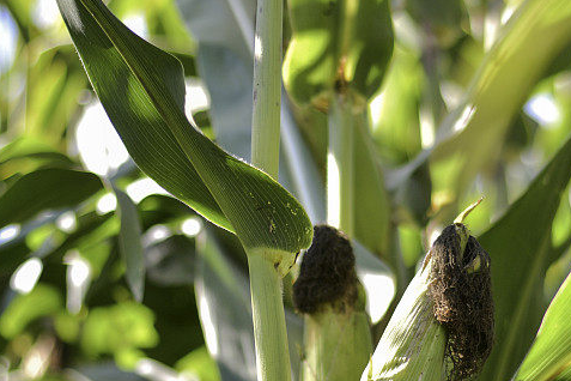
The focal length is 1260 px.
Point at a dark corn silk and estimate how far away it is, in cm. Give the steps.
Position in the image: (462, 300)
Edges: (455, 224), (471, 376)
Size in pixels = sqrt((471 - 455)^2 + (376 - 224)^2) = 153 px
Physical size ≈ 10.4 cm
Depth = focal length * physical size / size in pixels = 1260 * 10.4 / 153 = 85.6 cm
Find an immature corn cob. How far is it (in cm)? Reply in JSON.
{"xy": [329, 340], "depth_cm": 94.4}
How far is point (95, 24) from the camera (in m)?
0.851
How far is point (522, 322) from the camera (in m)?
1.070
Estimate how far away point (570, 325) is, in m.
0.831
